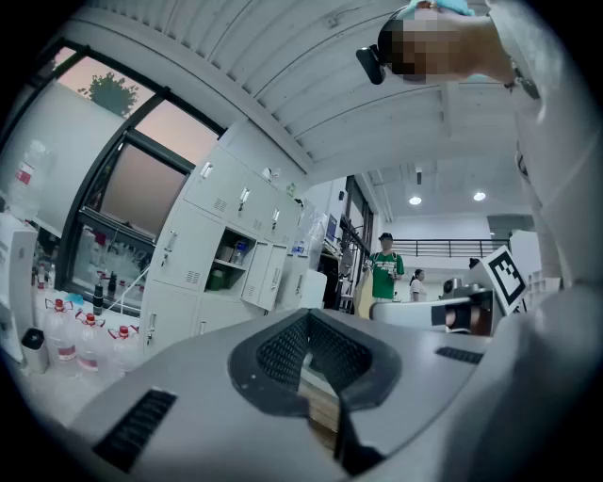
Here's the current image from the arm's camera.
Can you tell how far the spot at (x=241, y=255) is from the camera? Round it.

102 centimeters.

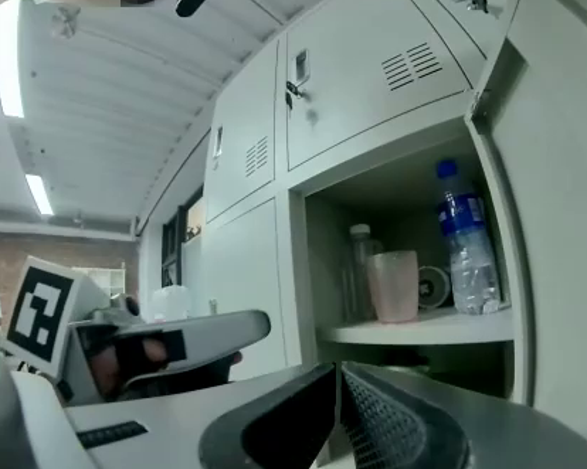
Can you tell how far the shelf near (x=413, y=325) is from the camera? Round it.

22 centimeters.

